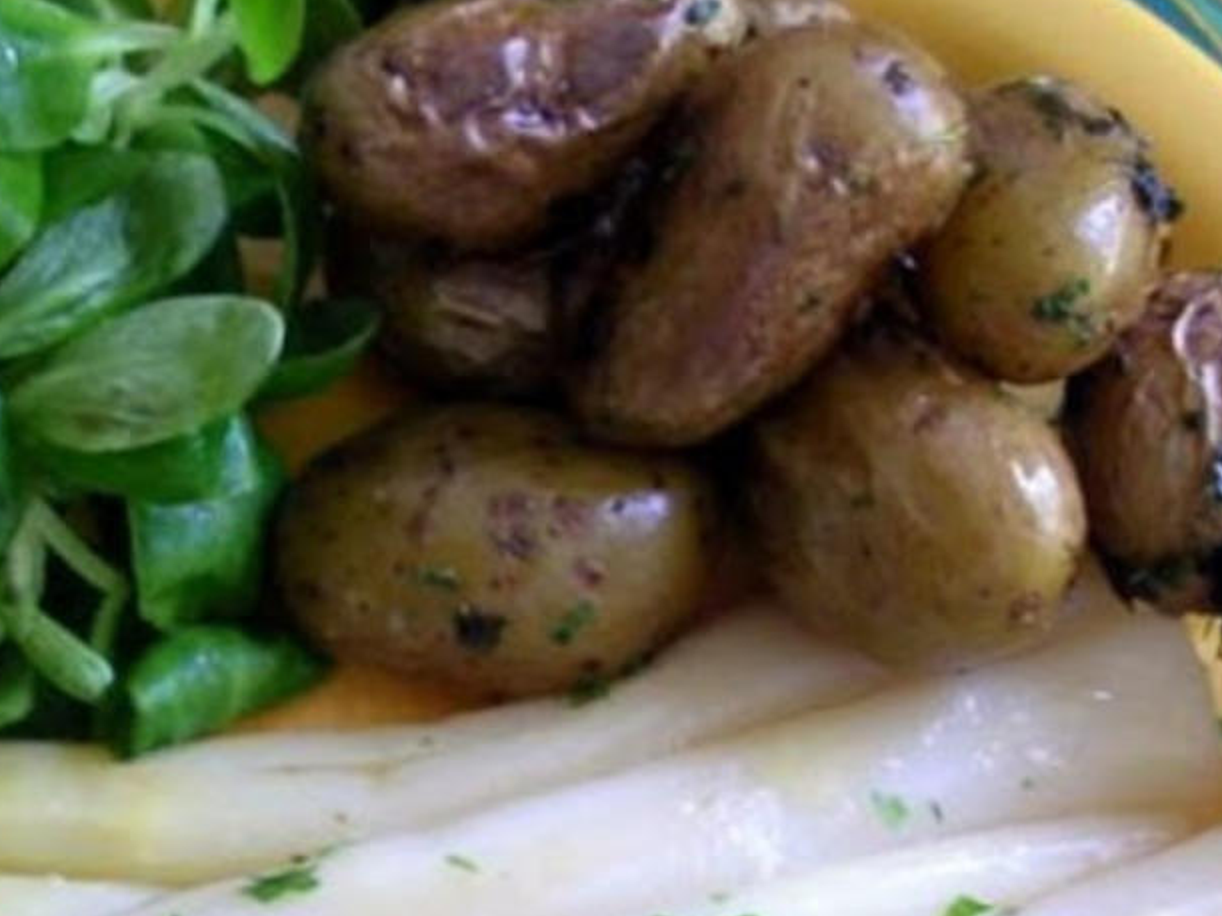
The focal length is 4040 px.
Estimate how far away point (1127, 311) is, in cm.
42.3
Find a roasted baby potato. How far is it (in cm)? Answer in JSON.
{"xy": [507, 101], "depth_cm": 41.6}
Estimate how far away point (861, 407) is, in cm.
42.2
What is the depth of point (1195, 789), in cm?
44.3
